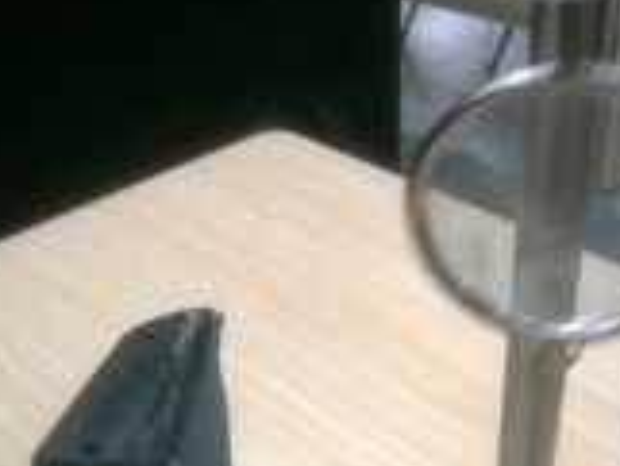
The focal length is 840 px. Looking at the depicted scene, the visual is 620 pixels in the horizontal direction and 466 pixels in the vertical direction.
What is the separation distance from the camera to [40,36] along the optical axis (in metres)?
0.896

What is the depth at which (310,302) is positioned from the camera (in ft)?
1.768

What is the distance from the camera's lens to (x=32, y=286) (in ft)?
1.903

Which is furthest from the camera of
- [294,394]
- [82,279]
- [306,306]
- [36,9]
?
[36,9]

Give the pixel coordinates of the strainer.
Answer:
(571, 198)

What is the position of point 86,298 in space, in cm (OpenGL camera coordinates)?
(-14.8, -4.4, -56.3)

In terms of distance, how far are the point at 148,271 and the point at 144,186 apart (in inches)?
5.01

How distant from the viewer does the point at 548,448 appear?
26.3 cm

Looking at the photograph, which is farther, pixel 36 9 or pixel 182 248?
pixel 36 9

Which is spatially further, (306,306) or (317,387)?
(306,306)

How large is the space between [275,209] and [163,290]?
12.2 cm

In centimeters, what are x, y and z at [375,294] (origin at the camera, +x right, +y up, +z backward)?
(4.3, -4.0, -53.9)

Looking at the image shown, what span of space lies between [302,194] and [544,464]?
1.361 ft

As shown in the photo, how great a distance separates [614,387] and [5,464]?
32.9 centimetres

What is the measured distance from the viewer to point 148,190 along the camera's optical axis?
2.252 feet

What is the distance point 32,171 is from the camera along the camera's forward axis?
0.924 meters

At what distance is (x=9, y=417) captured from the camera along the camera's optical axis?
468 mm

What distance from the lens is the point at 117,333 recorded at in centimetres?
52.6
